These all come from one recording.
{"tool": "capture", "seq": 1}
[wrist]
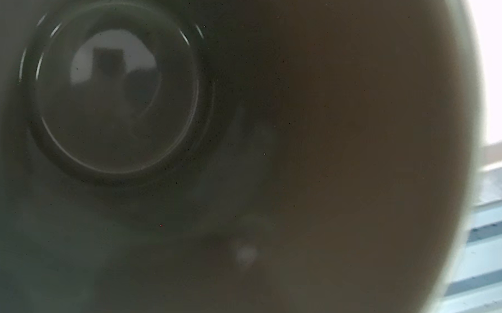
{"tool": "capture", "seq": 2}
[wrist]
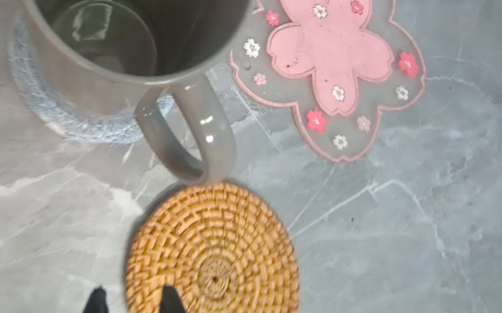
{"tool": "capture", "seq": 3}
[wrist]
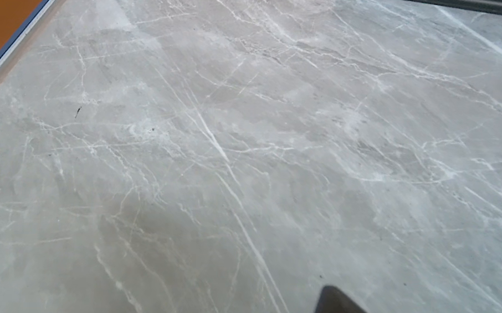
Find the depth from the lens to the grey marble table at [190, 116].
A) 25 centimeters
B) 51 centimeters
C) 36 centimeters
A) 25 centimeters
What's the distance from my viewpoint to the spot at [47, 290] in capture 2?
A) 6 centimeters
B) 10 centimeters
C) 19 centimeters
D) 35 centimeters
C) 19 centimeters
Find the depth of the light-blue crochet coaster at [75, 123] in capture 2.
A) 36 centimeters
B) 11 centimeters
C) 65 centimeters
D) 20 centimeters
D) 20 centimeters
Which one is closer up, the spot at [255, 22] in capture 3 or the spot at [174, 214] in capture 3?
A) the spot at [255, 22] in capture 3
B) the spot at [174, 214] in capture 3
B) the spot at [174, 214] in capture 3
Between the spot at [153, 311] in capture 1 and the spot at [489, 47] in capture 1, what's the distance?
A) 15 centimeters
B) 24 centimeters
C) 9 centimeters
B) 24 centimeters
